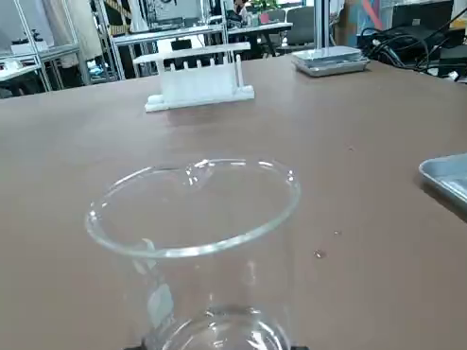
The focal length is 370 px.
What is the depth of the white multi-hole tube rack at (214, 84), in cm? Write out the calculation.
Physical size ≈ 10.1 cm
Edges: (191, 49), (198, 104)
Size in the image = √((198 − 191)² + (104 − 49)²) = 55 px
Depth = focal length × physical size / size in the image = 370 × 10.1 / 55 = 67.9 cm
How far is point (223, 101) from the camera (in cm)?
73.0
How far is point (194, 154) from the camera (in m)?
0.47
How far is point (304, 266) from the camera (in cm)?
24.8
